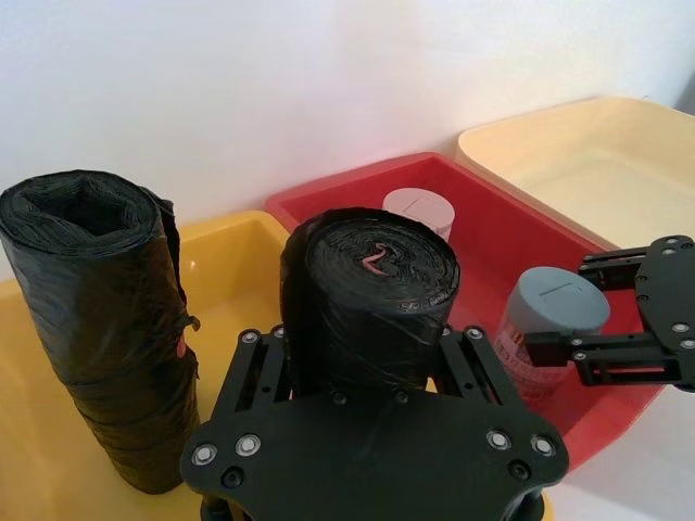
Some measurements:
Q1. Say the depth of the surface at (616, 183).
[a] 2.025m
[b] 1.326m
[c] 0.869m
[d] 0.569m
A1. d

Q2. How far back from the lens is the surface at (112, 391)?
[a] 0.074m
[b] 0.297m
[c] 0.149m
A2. c

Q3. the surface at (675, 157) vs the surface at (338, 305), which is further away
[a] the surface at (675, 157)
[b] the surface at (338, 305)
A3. a

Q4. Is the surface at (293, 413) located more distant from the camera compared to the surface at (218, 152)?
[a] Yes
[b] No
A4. b

